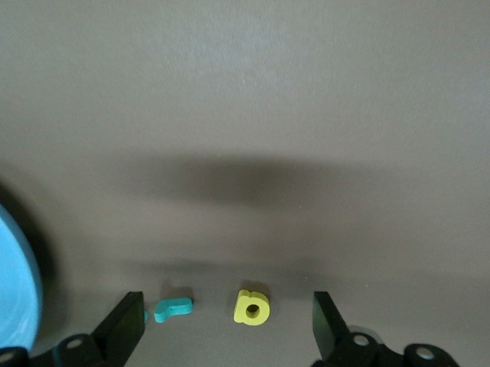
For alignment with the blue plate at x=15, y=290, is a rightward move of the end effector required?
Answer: No
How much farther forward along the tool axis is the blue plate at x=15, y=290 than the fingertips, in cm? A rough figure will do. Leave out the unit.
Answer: 5
